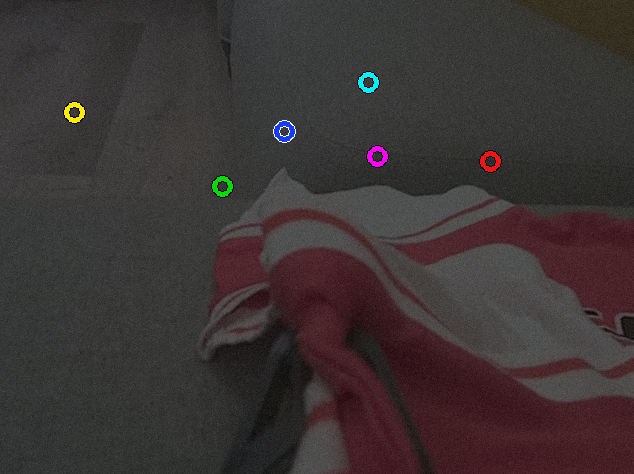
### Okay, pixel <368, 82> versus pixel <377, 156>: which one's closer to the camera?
Pixel <377, 156>

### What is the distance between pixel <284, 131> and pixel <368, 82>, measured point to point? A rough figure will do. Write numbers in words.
Ninety-nine millimetres

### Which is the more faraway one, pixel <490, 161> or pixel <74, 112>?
Pixel <74, 112>

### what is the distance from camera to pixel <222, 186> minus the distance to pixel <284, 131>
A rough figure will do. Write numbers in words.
Five hundred sixty-six millimetres

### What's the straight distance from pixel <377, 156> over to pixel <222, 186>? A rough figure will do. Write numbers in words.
Six hundred seventy-eight millimetres

